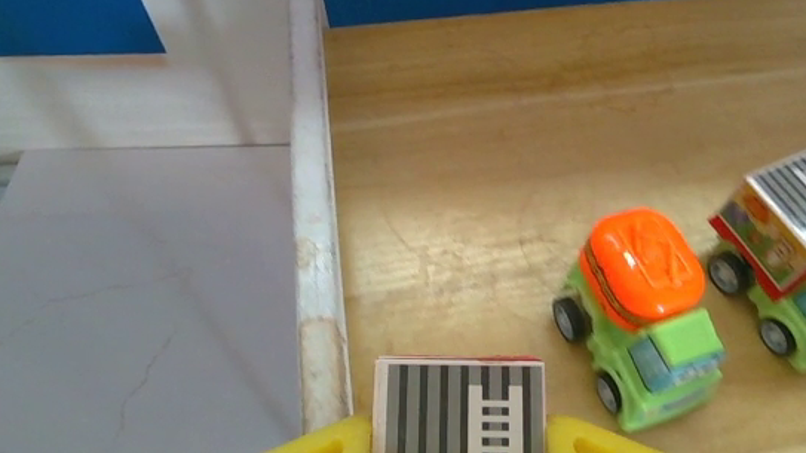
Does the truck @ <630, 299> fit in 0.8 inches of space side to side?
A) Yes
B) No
B) No

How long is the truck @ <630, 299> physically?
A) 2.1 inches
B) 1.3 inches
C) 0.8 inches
A) 2.1 inches

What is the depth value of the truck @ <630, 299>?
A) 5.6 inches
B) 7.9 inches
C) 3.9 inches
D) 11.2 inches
A) 5.6 inches

